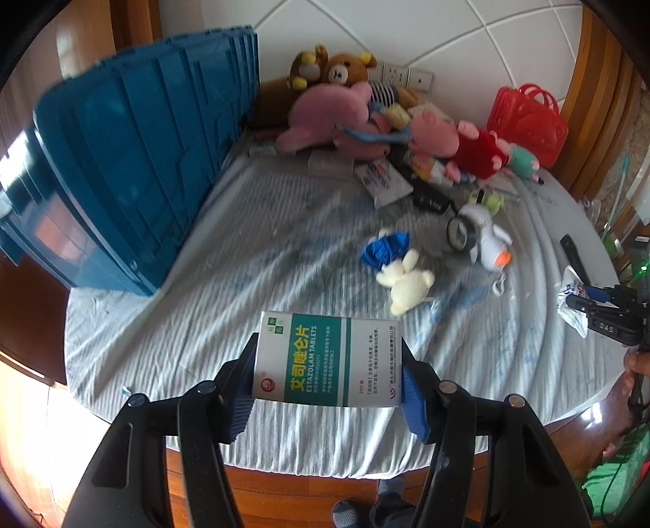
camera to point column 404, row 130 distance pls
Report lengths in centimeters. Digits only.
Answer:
45.1
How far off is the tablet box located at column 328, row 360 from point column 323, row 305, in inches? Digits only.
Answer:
8.6
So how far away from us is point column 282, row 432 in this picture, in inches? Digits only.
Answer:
8.8
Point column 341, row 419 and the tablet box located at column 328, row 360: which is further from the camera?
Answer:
point column 341, row 419
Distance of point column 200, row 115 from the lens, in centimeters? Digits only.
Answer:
24.8
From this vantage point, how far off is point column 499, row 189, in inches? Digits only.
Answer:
17.6
